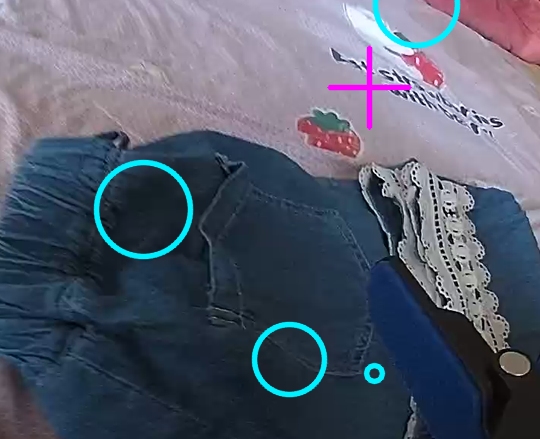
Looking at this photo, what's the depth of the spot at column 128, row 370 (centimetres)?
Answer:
14.5cm
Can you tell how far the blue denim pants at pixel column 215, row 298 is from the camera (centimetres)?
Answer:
16.8cm
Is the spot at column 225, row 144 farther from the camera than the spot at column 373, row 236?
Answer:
no
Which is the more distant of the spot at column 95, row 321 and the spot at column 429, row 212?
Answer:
the spot at column 429, row 212
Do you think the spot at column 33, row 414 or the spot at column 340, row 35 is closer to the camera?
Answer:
the spot at column 33, row 414
